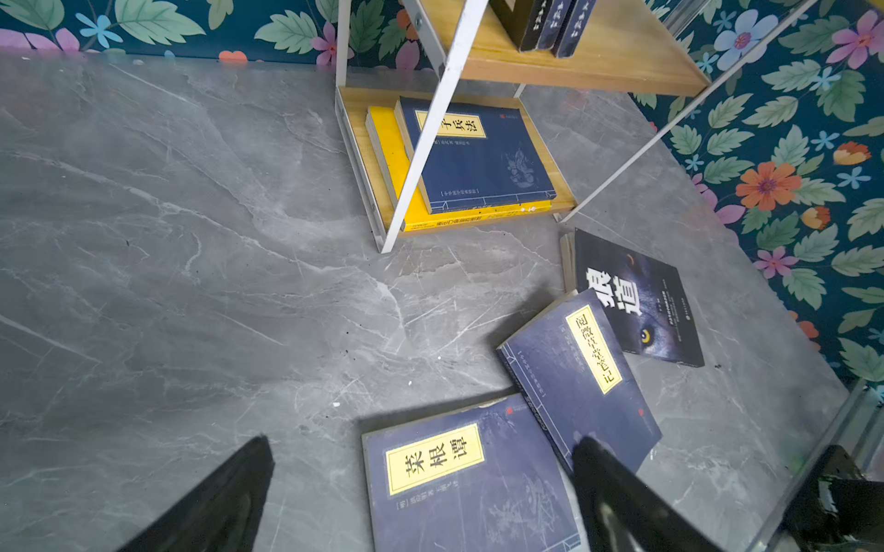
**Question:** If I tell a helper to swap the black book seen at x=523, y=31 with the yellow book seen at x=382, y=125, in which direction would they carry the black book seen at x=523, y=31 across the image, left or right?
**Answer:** left

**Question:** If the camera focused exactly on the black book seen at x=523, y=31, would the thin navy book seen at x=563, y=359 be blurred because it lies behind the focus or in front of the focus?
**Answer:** behind the focus

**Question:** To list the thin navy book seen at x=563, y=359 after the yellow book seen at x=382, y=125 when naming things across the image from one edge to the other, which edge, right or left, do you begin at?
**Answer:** left

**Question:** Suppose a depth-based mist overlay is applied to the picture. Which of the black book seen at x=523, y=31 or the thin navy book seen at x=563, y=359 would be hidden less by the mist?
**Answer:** the black book

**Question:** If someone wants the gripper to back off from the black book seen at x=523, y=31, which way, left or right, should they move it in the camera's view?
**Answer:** left

